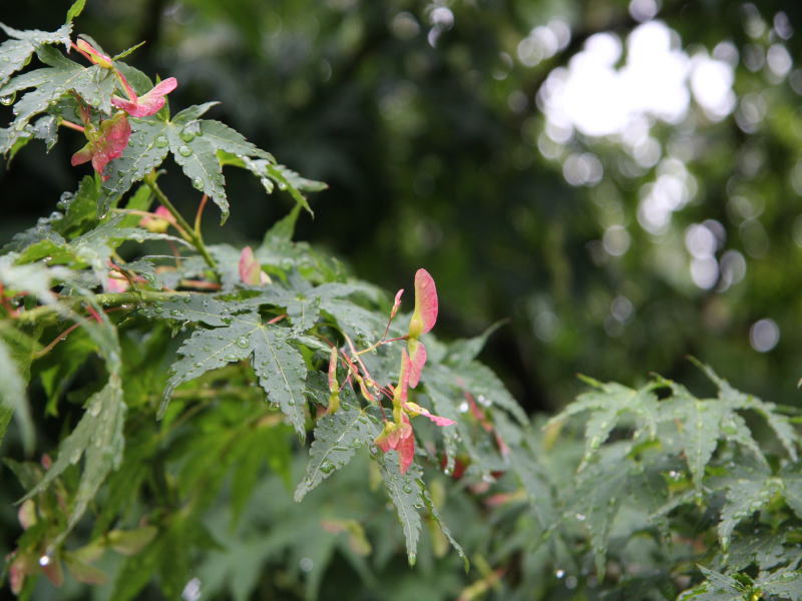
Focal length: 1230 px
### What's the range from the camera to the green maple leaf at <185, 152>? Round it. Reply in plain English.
Judging by eye, the green maple leaf at <185, 152> is 12 in from the camera.

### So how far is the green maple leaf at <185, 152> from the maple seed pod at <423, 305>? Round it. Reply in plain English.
The segment joining the green maple leaf at <185, 152> and the maple seed pod at <423, 305> has a length of 3 in.

